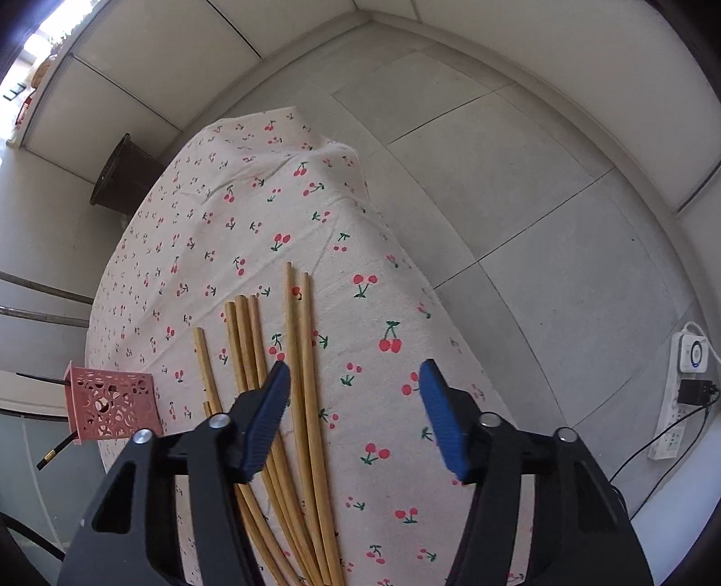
**What depth does the camera see pixel (533,274) at? I need it in inches. Just the number.**
13.7

**Work out how far pixel (465,326) is from the camera's viewpoint. I need it in inches. Just the number.**
14.8

**Pixel (258,108) closer than pixel (388,167)?**
no

**which is nearer, pixel (239,189) or pixel (282,277)**
pixel (282,277)

**Is pixel (560,276) less than 8.6 inches from the camera?**
no

**How far would I have to move to get from pixel (282,277) to pixel (388,167) in a straight line? I need it in inches. Just the number.**
15.3

**distance from pixel (465,326) to pixel (533,274)? I need it in inches. Just the number.**
5.2

